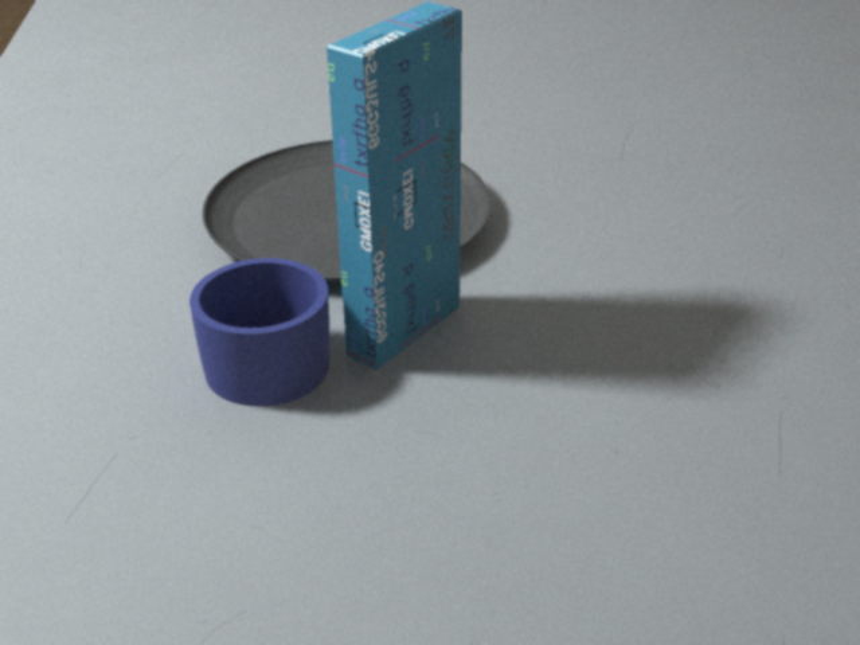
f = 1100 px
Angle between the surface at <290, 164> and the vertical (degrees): 67
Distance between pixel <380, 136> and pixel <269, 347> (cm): 9
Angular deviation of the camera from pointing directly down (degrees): 55
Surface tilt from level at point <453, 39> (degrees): 90
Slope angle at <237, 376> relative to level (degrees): 87
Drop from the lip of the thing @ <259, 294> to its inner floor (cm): 3
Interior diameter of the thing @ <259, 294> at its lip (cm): 5
